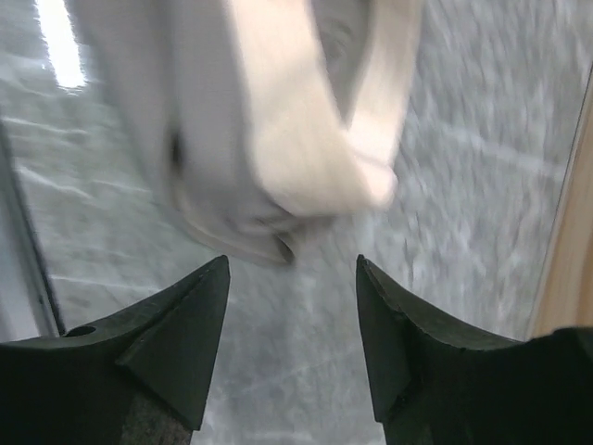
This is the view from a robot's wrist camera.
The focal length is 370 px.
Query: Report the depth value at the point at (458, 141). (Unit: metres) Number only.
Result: 0.232
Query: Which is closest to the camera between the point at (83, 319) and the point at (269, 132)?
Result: point at (269, 132)
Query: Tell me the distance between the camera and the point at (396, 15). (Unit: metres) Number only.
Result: 0.200
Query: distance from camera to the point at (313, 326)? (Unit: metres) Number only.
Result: 0.228
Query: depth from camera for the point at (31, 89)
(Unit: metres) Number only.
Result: 0.157
